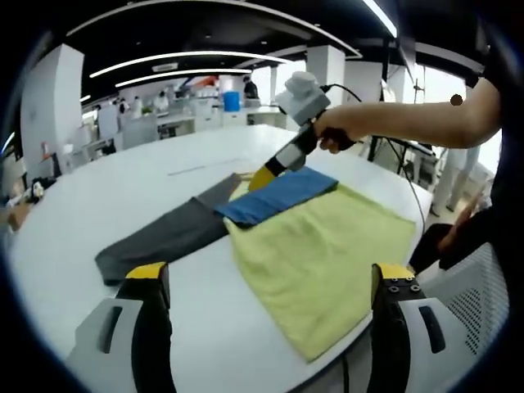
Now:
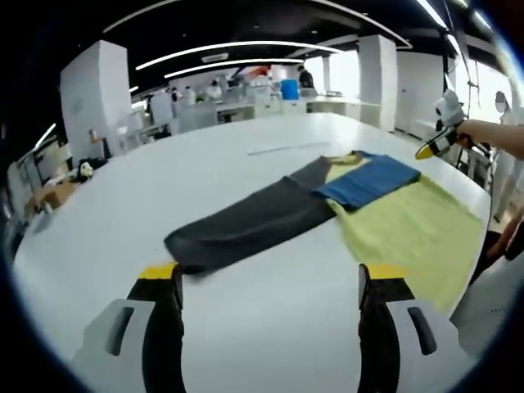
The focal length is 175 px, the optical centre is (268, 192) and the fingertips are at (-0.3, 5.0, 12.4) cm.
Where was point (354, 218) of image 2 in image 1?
[246, 235]
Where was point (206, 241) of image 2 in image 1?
[126, 258]
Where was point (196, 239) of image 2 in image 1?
[119, 257]
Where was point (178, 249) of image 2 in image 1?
[105, 266]
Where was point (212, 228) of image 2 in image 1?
[131, 246]
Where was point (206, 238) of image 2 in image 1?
[126, 255]
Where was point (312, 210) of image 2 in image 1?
[209, 228]
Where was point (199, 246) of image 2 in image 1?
[121, 262]
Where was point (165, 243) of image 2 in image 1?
[96, 261]
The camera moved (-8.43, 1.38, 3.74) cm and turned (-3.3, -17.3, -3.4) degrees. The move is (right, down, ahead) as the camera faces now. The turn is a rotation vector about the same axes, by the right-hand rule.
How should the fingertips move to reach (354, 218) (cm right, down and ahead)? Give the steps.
Match in image 1: (246, 235)
Lens distortion: too large to triangulate
Depth ~ 24.4 cm
Right of the camera ~ 13.1 cm
Down from the camera ~ 3.9 cm
From the fingertips = (right, down, depth) - fingertips = (13.1, 3.9, 24.4) - (-0.3, 5.0, 12.4) = (13.4, -1.1, 12.0) cm
Is that point where the fingertips would close? no
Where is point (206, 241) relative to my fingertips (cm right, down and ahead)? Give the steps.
Match in image 1: (126, 258)
Lens distortion: too large to triangulate
Depth ~ 22.0 cm
Right of the camera ~ -8.5 cm
Down from the camera ~ 6.6 cm
From the fingertips = (right, down, depth) - fingertips = (-8.5, 6.6, 22.0) - (-0.3, 5.0, 12.4) = (-8.2, 1.6, 9.6) cm
Is that point where the fingertips would close? no
